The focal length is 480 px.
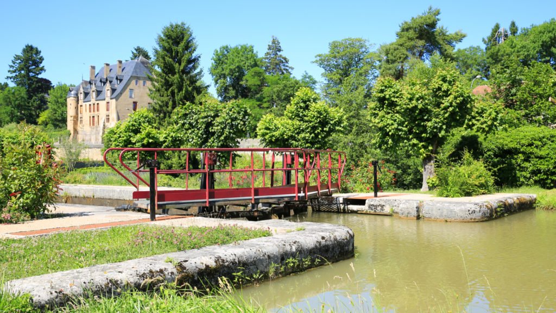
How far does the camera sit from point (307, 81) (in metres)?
63.4

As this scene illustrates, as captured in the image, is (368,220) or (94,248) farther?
(368,220)

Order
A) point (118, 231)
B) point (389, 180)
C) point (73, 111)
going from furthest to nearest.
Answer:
point (73, 111)
point (389, 180)
point (118, 231)

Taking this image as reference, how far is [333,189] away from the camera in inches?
588

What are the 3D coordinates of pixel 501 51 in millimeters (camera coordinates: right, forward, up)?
(25551, 54688, 12015)

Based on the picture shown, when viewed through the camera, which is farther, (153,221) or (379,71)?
(379,71)

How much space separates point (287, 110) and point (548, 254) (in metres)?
14.0

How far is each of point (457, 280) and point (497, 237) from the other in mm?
3824

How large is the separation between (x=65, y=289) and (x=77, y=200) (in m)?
14.4

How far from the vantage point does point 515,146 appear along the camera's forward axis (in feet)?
55.5

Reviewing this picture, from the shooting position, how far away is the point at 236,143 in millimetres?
17109

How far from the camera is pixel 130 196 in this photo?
15938mm

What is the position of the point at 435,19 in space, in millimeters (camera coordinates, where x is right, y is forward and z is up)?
(16137, 49094, 14075)

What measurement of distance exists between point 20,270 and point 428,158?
14946 mm

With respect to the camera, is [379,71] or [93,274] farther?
[379,71]

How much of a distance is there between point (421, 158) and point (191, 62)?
23.4m

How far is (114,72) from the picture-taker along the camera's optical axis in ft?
242

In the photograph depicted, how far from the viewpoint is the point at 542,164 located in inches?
653

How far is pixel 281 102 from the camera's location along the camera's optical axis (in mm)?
55125

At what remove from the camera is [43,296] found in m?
4.14

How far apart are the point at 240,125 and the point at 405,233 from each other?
803 cm

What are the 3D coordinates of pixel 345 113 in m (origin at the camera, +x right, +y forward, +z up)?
(3.24, 22.95, 2.05)

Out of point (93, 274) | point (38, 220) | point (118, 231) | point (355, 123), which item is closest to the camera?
point (93, 274)
